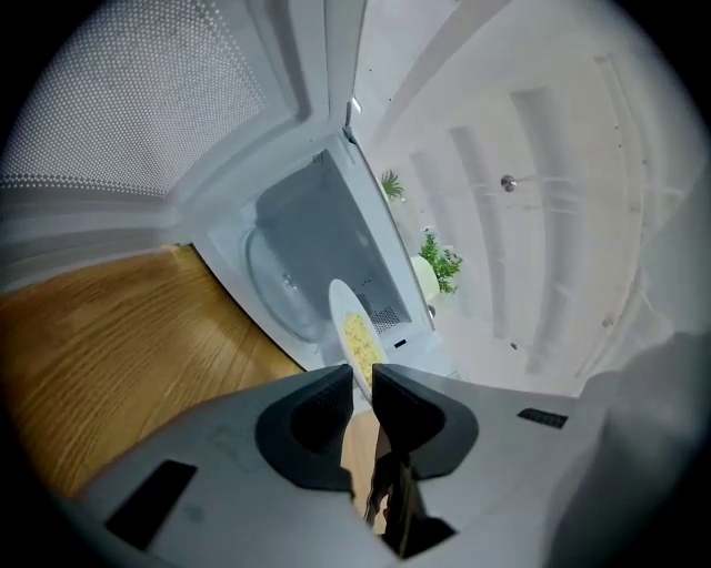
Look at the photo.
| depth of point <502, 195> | 200.7 cm |
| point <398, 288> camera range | 24.2 cm |
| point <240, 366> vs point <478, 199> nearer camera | point <240, 366> |
